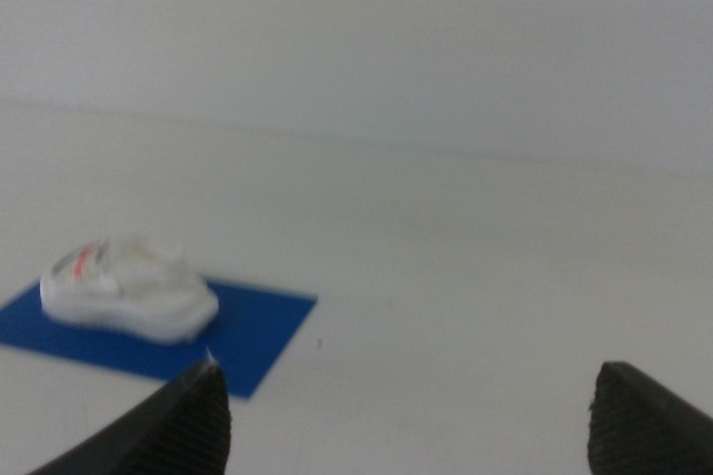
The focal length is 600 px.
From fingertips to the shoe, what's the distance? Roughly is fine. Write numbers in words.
thirty centimetres

